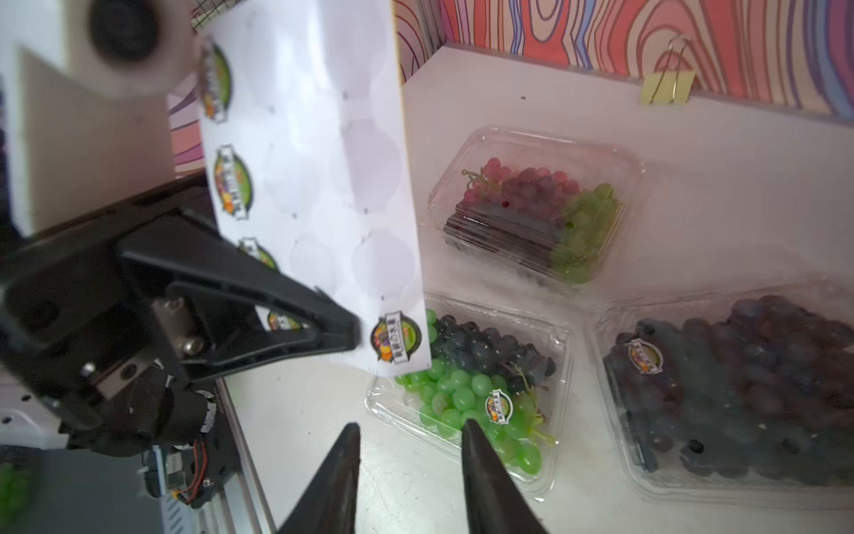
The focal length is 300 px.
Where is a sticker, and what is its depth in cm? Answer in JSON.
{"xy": [396, 336], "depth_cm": 11.3}
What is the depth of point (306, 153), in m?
0.087
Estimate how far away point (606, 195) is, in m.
0.332
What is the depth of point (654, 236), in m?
0.330
